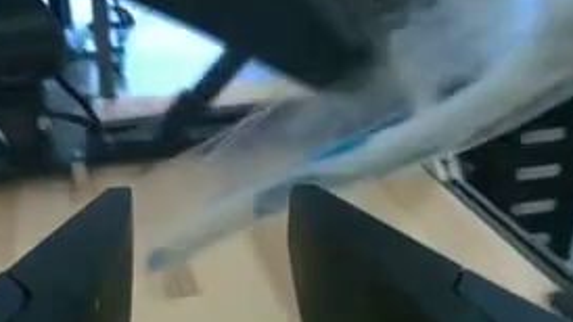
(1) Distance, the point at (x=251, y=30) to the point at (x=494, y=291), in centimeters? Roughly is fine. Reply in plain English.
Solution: The distance separating the point at (x=251, y=30) and the point at (x=494, y=291) is roughly 7 centimeters.
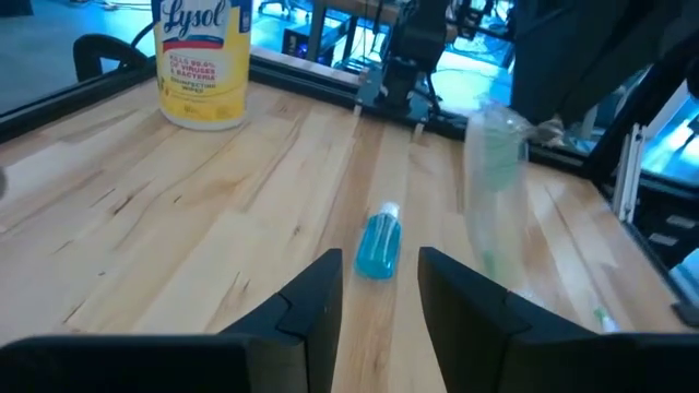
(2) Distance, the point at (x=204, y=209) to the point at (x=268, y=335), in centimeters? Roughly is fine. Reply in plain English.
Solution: The distance separating the point at (x=204, y=209) and the point at (x=268, y=335) is roughly 30 centimeters.
